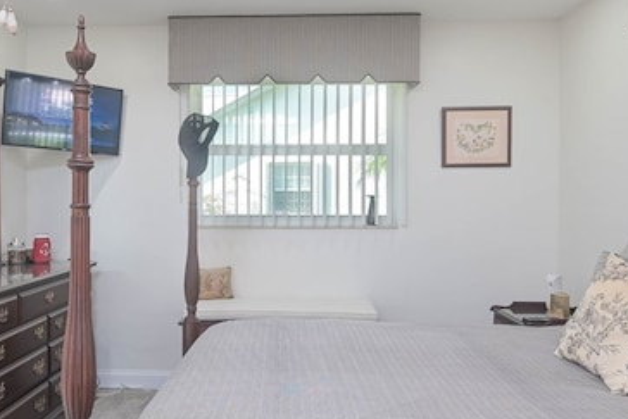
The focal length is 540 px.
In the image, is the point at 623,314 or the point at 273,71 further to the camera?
the point at 273,71

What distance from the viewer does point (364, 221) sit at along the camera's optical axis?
13.4 feet

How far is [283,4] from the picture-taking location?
360 cm

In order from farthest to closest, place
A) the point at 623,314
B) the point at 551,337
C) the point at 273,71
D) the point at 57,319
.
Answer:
the point at 273,71, the point at 57,319, the point at 551,337, the point at 623,314

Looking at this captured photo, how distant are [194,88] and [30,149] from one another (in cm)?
132

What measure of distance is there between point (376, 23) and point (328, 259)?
5.69ft

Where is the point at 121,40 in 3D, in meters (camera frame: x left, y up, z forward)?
(1.46, 1.28, 3.95)

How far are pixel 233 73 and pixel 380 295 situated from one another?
1954mm

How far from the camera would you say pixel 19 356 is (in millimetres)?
2791

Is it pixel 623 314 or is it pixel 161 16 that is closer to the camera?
pixel 623 314

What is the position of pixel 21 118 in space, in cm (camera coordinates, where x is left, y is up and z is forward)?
(201, 63, 352)

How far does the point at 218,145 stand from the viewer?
404cm

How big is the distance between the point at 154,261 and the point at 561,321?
8.98ft

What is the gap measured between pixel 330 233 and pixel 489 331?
164 centimetres

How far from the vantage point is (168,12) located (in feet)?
12.1

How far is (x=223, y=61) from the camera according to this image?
12.5 feet

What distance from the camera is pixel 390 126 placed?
13.4ft

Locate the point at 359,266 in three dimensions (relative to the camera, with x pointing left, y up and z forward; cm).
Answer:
(-33, -42, 408)

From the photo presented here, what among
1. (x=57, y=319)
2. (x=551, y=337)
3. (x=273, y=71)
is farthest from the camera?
(x=273, y=71)

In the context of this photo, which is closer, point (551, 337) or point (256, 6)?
point (551, 337)

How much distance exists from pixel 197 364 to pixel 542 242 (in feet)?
9.95

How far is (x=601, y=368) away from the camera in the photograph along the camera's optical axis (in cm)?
190

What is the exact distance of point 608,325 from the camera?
78.5 inches
